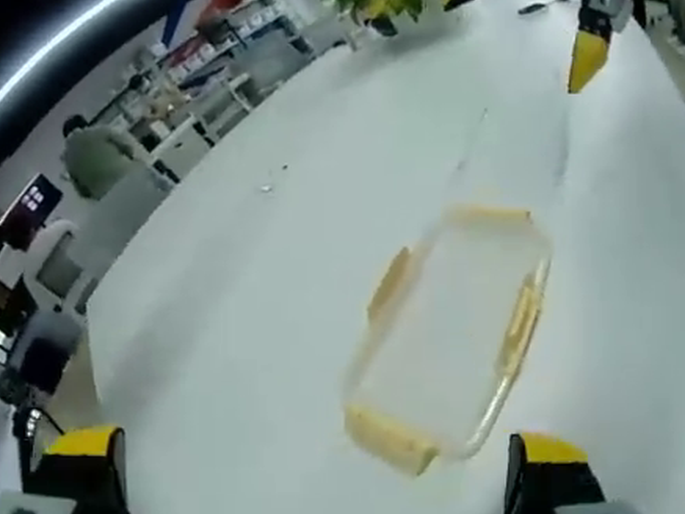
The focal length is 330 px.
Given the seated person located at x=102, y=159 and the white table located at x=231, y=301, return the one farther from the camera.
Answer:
the seated person
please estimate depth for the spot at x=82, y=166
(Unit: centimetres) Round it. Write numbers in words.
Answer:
one hundred seventy-two centimetres
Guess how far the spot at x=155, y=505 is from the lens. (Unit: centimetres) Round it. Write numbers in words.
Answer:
twenty-two centimetres
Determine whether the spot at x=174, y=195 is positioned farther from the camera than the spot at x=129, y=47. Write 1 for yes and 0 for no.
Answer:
0
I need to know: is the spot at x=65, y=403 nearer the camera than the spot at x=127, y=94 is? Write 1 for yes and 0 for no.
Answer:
1
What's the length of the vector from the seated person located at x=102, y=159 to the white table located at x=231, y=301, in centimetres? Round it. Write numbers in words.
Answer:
two hundred twenty-two centimetres
